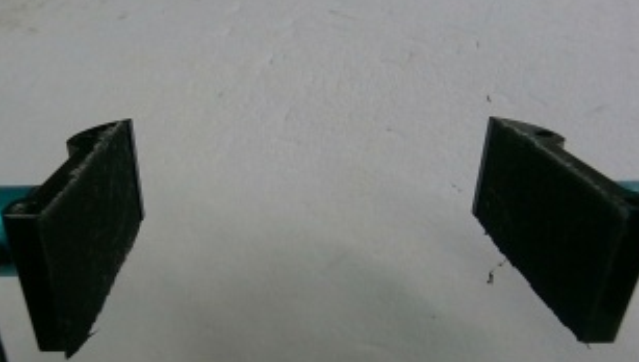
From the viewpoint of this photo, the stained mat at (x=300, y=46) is 19.2cm away.
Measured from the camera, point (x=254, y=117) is 16.6cm away.
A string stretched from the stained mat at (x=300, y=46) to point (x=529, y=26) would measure 10.0cm.
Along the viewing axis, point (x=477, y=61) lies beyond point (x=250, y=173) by 3.9cm.
